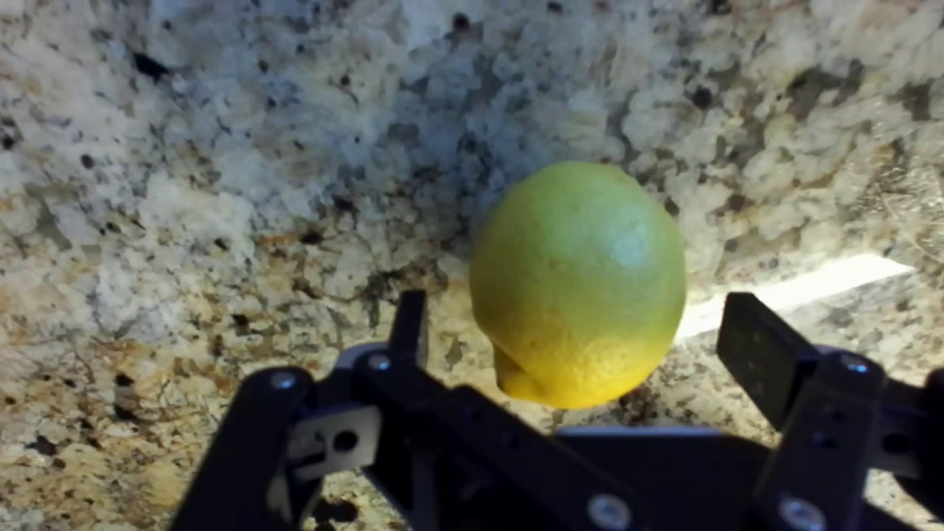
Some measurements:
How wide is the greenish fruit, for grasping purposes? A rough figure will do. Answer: Approximately 6 cm.
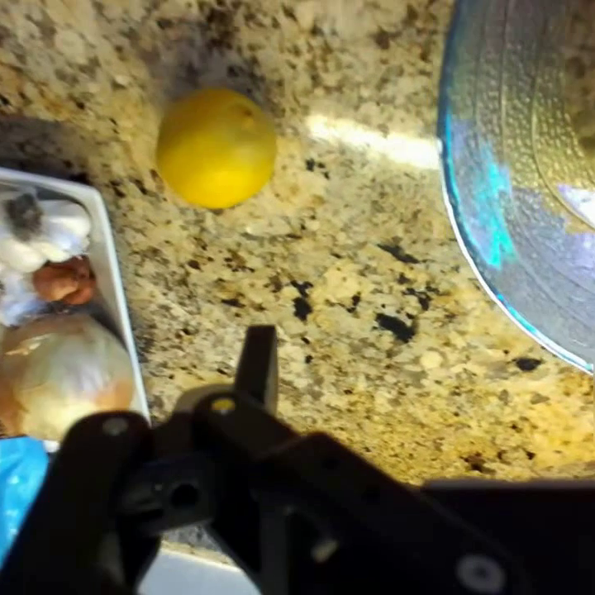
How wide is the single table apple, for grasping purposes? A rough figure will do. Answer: Approximately 6 cm.
